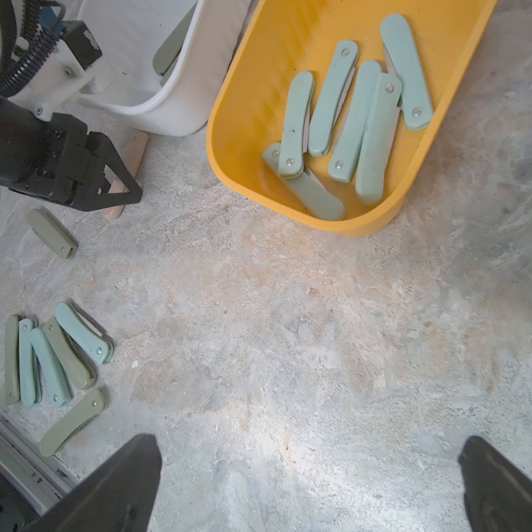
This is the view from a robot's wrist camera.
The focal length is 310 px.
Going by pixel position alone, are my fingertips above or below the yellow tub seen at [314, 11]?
In the camera image, the fingertips are below the yellow tub seen at [314, 11].
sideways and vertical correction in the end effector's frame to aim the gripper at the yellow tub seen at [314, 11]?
Move 0.5 cm right and 15.8 cm up.
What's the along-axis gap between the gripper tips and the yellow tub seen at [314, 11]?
Around 29.4 cm forward.
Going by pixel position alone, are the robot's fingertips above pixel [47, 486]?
Yes.
